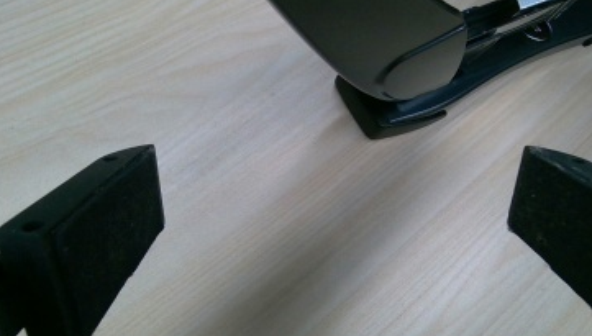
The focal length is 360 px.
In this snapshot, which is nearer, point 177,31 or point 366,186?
point 366,186

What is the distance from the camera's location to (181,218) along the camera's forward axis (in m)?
0.175

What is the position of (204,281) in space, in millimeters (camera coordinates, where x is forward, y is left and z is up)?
(165, 42, -51)

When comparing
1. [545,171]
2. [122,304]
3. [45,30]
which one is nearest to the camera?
[545,171]

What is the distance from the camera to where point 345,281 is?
0.170m

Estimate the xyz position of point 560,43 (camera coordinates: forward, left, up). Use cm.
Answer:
(21.6, -16.9, 8.0)

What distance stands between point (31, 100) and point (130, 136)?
0.183 ft

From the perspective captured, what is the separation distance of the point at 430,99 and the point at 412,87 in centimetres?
5.4

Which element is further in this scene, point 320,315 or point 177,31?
point 177,31

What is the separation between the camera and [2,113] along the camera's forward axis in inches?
7.35

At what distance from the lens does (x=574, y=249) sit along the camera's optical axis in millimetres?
72

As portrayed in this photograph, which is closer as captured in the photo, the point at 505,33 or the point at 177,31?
the point at 505,33

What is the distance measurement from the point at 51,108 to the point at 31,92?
0.015m

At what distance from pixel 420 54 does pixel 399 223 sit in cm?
9.2

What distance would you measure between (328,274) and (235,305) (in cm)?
4.5

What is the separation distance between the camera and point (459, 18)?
111 mm

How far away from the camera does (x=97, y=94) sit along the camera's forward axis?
195mm

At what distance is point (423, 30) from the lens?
0.107 m

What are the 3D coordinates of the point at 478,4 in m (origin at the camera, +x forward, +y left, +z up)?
(0.242, -0.129, 0.116)

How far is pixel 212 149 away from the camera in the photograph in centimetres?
18.8

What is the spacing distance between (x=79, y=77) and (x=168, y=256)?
11.2 centimetres

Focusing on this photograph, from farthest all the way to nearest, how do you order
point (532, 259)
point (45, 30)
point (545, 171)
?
point (45, 30)
point (532, 259)
point (545, 171)

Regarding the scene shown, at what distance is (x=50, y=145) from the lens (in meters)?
0.183
